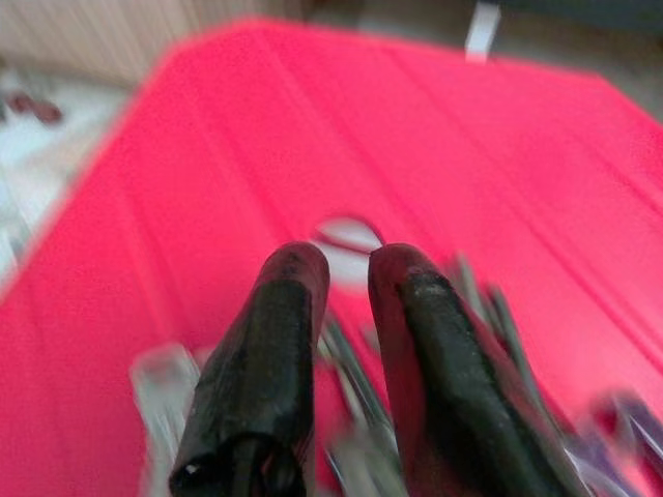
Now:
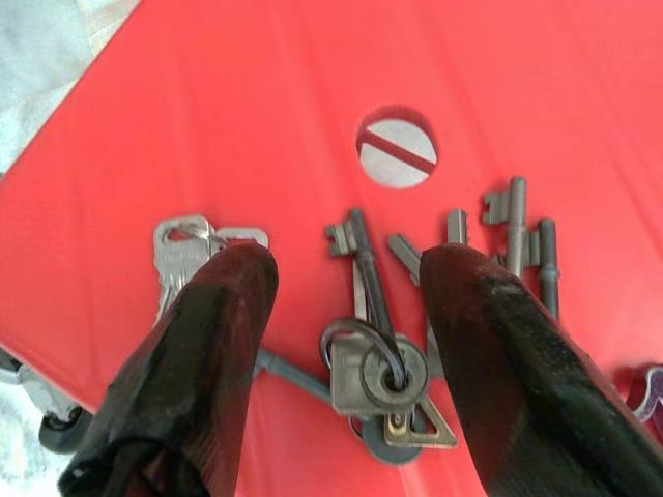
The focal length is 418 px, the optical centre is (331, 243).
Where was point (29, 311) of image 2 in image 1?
out of view
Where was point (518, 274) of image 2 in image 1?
hidden
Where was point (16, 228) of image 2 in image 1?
out of view
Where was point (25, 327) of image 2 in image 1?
out of view
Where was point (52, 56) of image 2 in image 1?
out of view
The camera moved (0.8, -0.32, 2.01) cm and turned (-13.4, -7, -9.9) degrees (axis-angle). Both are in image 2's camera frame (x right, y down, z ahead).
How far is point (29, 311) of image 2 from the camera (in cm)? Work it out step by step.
Same point in image 1: out of view, so can't triangulate
Estimated depth ≈ 15.1 cm
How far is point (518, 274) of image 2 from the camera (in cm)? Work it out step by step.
Same point in image 1: hidden, so can't triangulate
Estimated depth ≈ 12.9 cm
